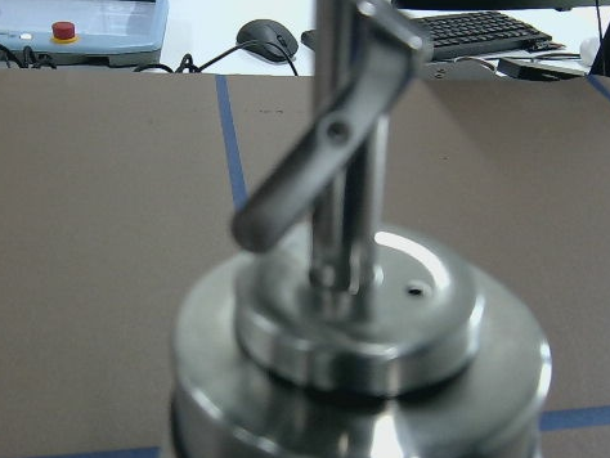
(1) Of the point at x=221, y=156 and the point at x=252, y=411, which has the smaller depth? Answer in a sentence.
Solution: Comparing how far the point at x=221, y=156 and the point at x=252, y=411 are from the camera, the nearer is the point at x=252, y=411.
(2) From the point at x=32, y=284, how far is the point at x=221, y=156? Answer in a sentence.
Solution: Going straight from the point at x=32, y=284 to the point at x=221, y=156 covers 18.0cm.
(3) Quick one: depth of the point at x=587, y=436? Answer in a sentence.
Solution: From the lens, the point at x=587, y=436 is about 29.1cm away.
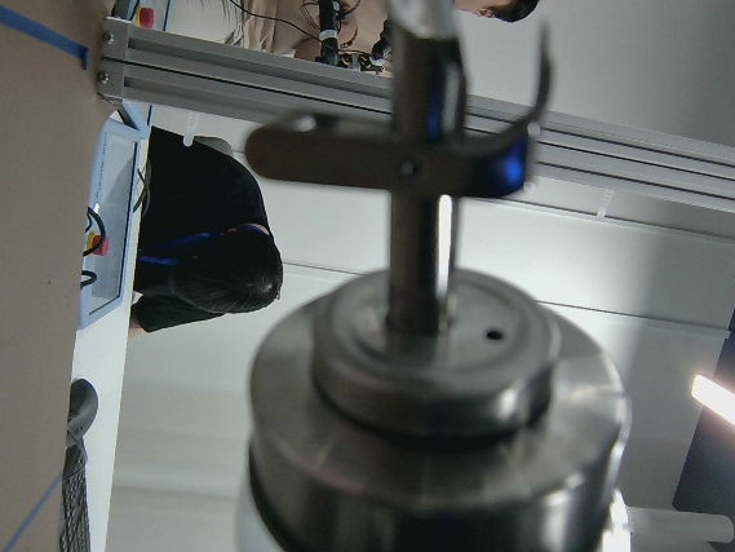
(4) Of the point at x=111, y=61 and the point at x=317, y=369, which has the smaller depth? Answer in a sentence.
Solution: Comparing how far the point at x=111, y=61 and the point at x=317, y=369 are from the camera, the nearer is the point at x=317, y=369.
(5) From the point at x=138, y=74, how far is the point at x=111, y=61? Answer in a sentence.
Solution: Going straight from the point at x=138, y=74 to the point at x=111, y=61 covers 2.4cm.
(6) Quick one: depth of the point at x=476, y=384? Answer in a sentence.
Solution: From the lens, the point at x=476, y=384 is about 12.8cm away.
